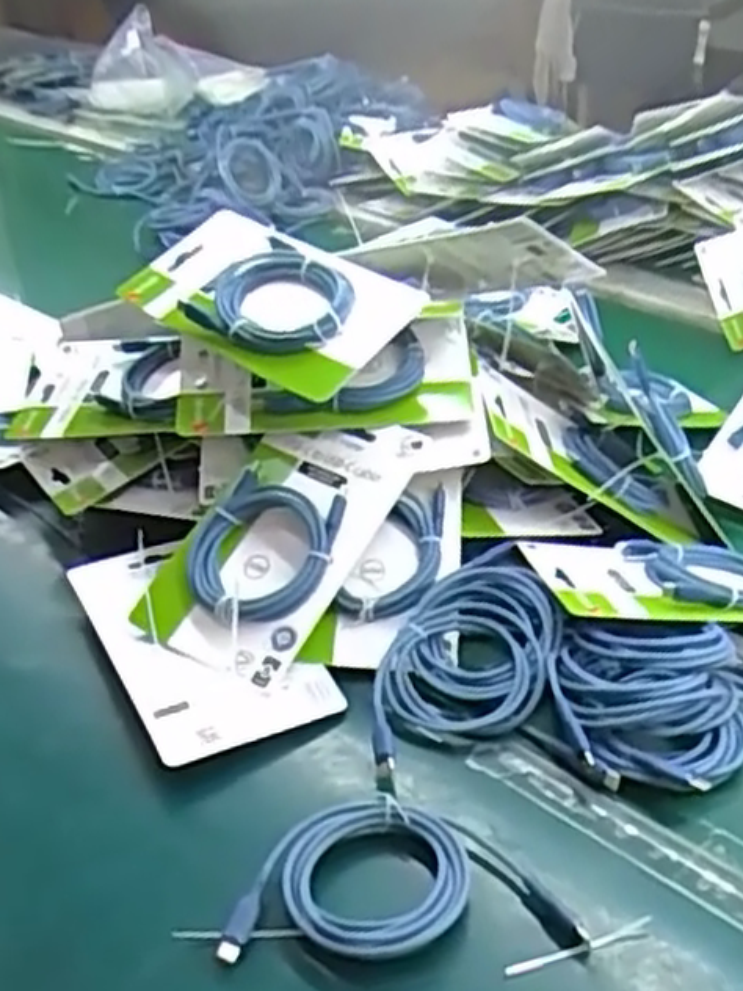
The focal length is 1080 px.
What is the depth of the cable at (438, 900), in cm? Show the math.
Edge pixels: (217, 954), (580, 926)
Actual span ≈ 16.1 cm
Span in the image = √((580 - 217)² + (954 - 926)²) = 364 px
Depth = focal length · actual span / span in the image = 1080 · 16.1 / 364 = 47.8 cm
